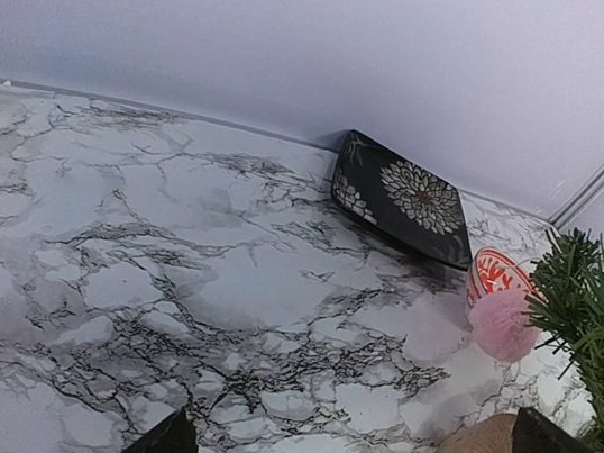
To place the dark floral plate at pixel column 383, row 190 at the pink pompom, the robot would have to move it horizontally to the right in the image.
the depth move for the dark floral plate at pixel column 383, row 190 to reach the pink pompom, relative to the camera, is closer
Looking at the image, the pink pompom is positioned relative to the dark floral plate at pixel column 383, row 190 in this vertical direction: down.
